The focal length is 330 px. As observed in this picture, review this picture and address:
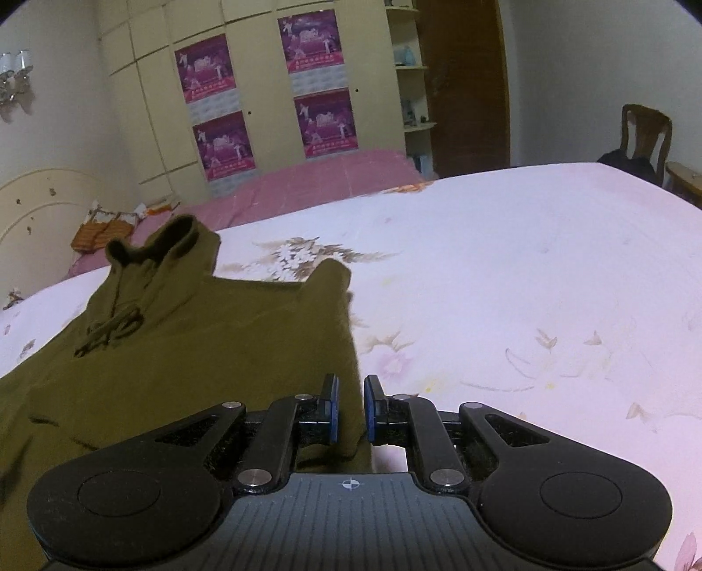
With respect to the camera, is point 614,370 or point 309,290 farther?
point 309,290

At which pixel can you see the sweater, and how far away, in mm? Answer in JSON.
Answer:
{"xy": [211, 347], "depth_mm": 218}

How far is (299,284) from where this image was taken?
32.2cm

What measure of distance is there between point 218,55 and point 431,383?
2291 mm

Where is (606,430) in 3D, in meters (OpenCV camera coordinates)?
(0.158, 0.080, 0.147)

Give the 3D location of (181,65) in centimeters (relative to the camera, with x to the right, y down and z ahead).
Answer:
(-113.0, -154.9, 150.1)

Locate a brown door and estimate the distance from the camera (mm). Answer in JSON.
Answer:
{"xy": [465, 84], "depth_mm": 2013}

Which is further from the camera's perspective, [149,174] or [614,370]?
[149,174]

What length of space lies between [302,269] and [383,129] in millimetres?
1989

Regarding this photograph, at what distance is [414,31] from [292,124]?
3.860 ft

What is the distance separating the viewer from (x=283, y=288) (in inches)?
12.64

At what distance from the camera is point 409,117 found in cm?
217.9

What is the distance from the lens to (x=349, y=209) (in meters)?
0.47

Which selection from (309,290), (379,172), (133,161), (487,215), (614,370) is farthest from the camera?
(133,161)

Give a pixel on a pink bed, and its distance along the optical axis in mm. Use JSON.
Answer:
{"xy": [315, 180], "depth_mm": 1489}

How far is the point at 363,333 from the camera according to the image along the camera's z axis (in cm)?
25.8

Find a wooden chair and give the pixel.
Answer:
[644, 132]

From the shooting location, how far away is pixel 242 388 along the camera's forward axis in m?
0.18

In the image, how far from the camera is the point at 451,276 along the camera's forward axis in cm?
30.0

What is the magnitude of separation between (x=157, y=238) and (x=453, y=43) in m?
2.53

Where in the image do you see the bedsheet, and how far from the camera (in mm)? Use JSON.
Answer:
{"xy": [526, 286], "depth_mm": 268}

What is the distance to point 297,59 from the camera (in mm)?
1631
